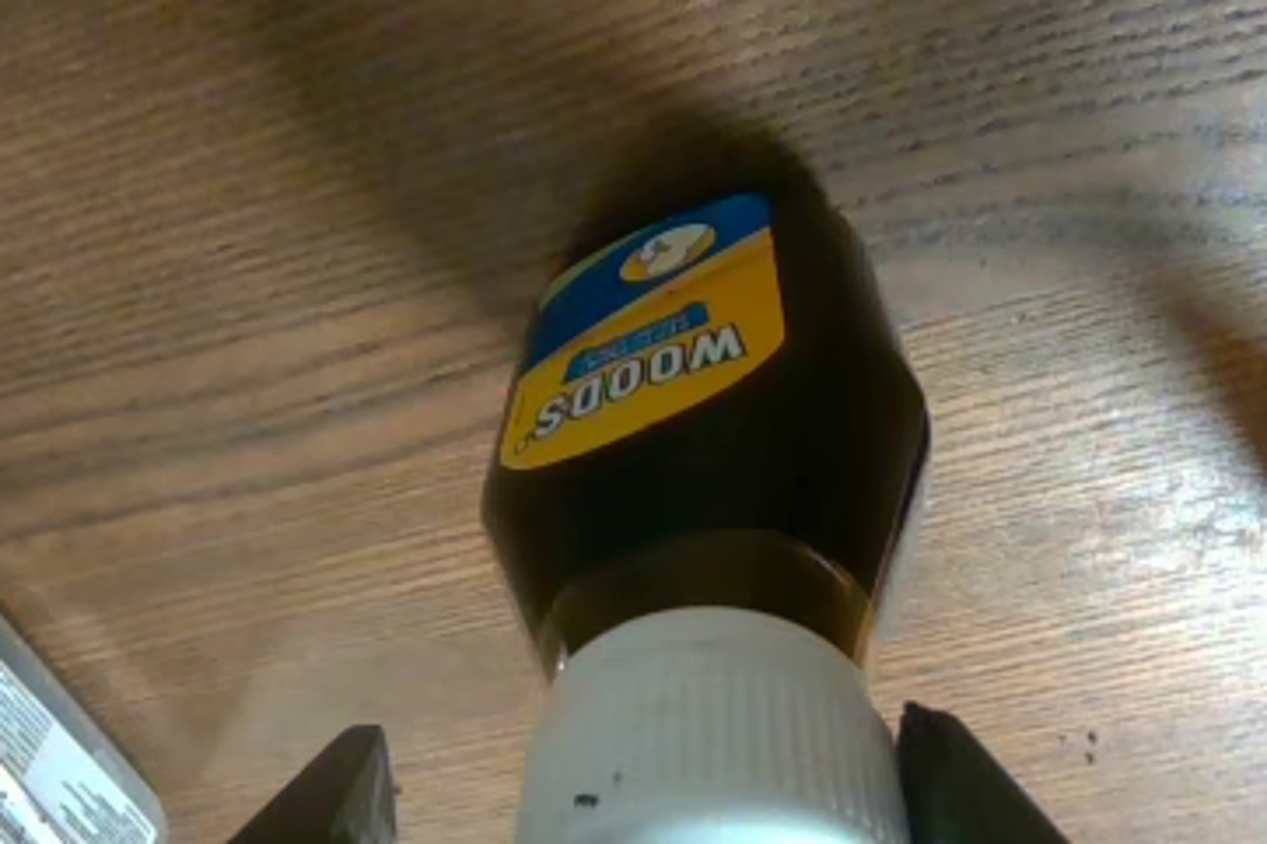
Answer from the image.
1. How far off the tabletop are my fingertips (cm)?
9.8 centimeters.
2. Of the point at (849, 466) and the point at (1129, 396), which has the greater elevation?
The point at (849, 466).
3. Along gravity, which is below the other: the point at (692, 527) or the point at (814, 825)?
The point at (692, 527).
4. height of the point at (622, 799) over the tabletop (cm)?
11.0 centimeters.
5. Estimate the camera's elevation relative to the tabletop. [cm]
16.4 centimeters.
